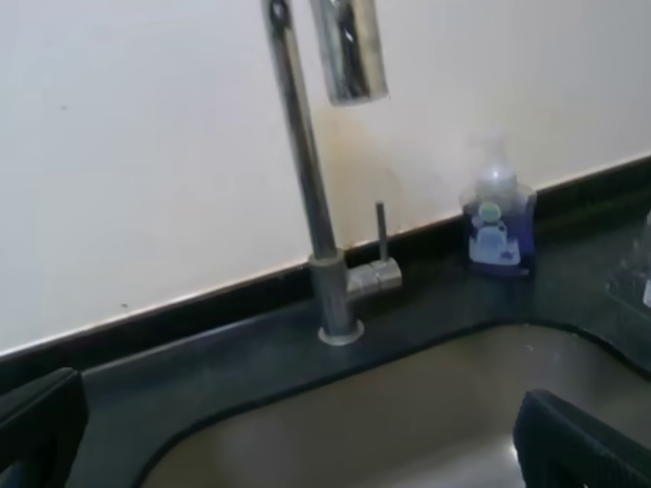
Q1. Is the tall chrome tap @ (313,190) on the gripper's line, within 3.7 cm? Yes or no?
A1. No

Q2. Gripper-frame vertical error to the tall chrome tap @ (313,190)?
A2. Down: 74 mm

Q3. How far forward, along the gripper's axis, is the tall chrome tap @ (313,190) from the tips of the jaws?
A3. Approx. 326 mm

